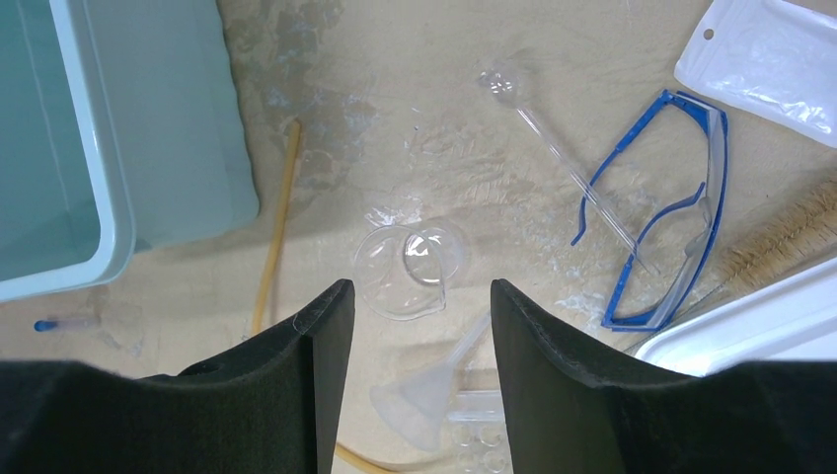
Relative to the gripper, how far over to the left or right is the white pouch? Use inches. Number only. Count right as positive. 7.5
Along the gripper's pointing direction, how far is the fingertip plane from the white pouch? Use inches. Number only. 5.9
